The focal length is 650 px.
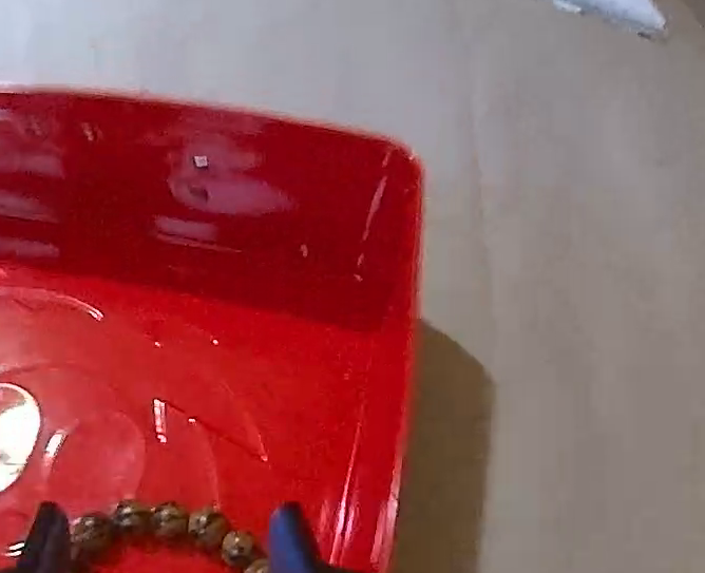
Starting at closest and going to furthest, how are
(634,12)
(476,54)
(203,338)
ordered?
(203,338)
(476,54)
(634,12)

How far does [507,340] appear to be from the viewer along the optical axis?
0.249 metres

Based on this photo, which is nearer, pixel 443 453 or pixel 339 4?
pixel 443 453

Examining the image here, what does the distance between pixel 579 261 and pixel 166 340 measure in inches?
7.32

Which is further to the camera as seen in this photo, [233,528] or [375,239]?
[375,239]

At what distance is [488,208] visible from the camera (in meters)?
0.295

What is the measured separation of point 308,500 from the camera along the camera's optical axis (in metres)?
0.194

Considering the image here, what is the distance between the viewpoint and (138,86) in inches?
12.28

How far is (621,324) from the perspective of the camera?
0.885 ft

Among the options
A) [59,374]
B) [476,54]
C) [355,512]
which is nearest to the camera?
[355,512]

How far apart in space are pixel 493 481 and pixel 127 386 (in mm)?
128

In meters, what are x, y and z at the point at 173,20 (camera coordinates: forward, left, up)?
(0.360, 0.098, 0.163)

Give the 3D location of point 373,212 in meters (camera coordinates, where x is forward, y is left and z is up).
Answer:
(0.213, -0.007, 0.024)

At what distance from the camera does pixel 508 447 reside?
21.9cm

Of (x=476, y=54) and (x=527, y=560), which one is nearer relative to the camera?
(x=527, y=560)

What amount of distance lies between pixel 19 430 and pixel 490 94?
0.990 ft

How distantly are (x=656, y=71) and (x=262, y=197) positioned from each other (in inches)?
15.30

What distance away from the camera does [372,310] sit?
0.766 ft

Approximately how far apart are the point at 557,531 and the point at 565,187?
7.02 inches

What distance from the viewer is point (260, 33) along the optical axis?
0.362 m

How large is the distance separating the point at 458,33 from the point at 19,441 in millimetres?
357

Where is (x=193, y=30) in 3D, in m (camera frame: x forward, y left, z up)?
(0.354, 0.085, 0.152)

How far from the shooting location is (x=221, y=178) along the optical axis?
21.5 centimetres
